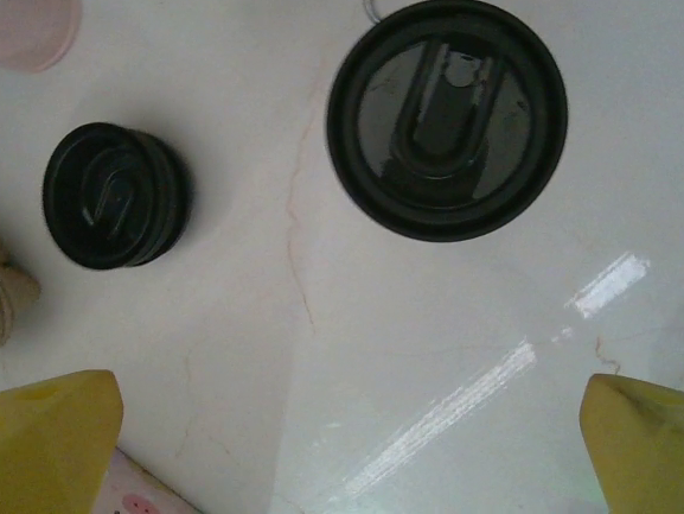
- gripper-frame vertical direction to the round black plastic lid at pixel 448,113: up
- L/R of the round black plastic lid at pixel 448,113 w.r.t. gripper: right
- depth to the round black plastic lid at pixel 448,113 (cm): 16.0
